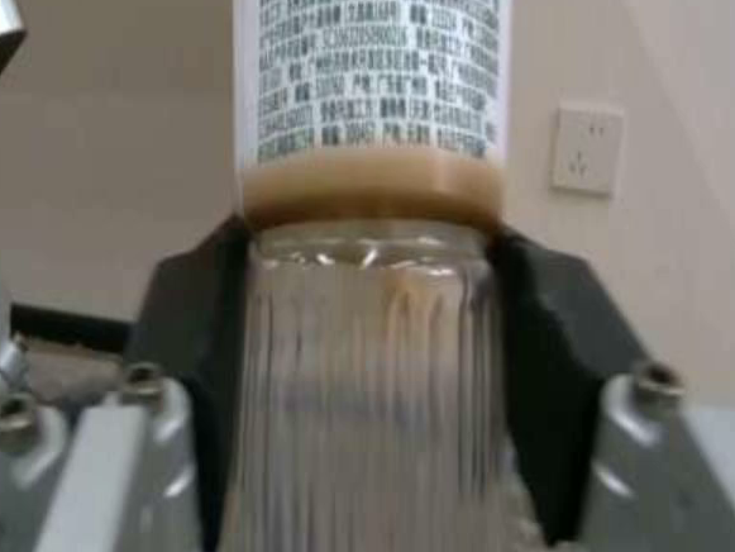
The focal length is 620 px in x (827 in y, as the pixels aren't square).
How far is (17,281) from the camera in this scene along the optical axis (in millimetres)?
1145

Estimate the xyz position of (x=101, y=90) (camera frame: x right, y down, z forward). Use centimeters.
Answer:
(-44.8, -23.5, 99.4)

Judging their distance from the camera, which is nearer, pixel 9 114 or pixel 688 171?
pixel 688 171

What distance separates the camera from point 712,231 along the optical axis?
0.88 meters

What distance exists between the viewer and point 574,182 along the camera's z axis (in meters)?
0.91

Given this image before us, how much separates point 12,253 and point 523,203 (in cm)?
94.5

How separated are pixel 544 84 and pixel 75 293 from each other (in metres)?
0.87

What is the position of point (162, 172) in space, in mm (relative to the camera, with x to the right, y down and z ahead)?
(-348, -131, 1012)

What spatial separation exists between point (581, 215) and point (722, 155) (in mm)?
182

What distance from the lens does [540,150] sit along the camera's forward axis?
908 mm

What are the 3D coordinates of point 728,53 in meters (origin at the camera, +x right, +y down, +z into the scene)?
(0.460, -0.214, 0.828)

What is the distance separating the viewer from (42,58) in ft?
3.28

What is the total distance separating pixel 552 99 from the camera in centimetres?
88.8

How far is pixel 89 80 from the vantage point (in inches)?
39.09

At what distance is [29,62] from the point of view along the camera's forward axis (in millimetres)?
1004

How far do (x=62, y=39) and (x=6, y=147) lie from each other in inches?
8.28

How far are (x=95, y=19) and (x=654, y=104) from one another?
846 mm

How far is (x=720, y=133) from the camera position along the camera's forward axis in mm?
851

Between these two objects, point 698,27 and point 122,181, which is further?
point 122,181

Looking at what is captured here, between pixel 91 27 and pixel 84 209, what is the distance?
248mm
